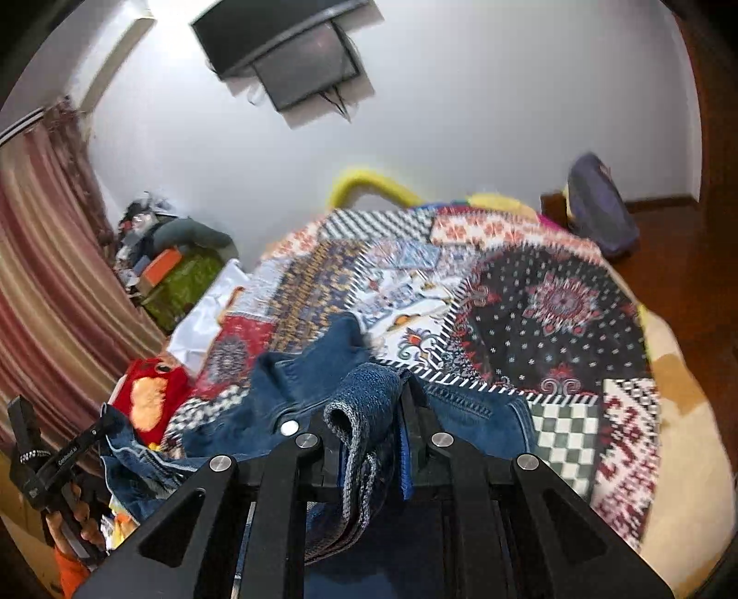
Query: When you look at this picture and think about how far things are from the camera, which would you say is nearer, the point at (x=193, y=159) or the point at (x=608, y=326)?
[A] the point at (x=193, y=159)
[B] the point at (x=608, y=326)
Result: B
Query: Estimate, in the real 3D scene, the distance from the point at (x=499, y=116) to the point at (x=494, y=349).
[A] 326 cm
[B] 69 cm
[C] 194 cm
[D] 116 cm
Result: D
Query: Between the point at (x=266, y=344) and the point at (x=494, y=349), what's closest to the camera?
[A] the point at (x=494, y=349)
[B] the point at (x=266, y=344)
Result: A
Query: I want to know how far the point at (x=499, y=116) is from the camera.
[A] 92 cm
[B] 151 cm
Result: A
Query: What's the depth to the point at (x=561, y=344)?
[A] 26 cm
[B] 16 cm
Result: A
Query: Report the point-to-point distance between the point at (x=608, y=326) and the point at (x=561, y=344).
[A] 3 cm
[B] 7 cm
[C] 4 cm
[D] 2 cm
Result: B
